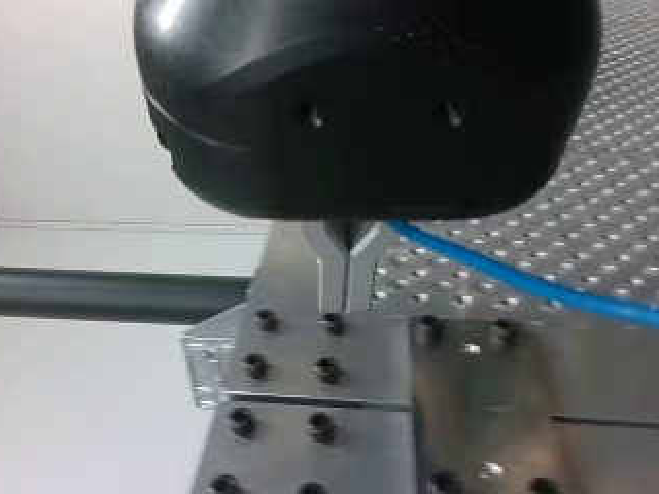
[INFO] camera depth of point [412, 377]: 24.7cm.
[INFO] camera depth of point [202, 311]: 35.0cm.
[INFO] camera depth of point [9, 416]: 111.2cm.
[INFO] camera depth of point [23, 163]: 157.1cm.
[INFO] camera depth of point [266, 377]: 25.4cm.
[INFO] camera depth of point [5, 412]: 111.9cm.
